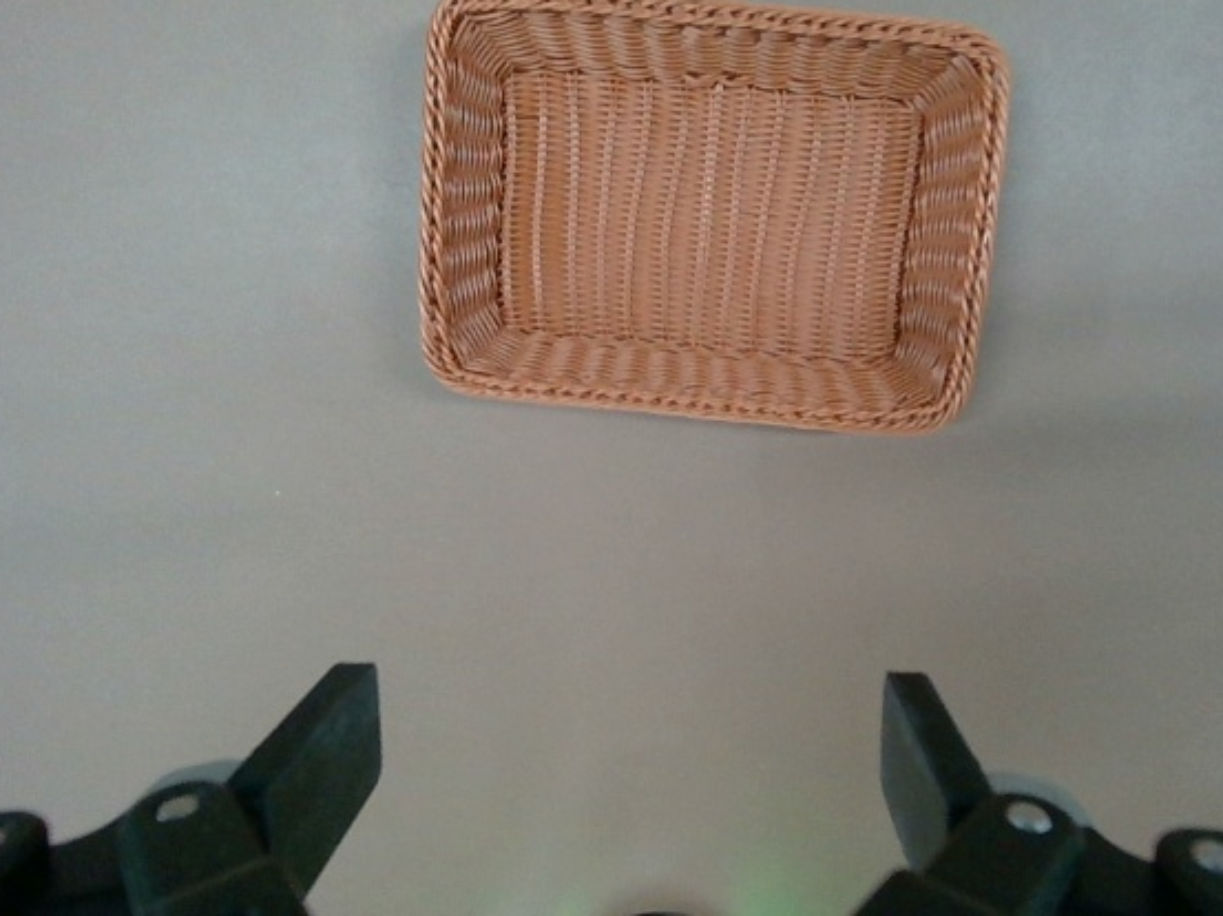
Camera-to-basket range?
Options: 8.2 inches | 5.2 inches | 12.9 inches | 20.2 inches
20.2 inches
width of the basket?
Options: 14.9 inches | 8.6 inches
8.6 inches
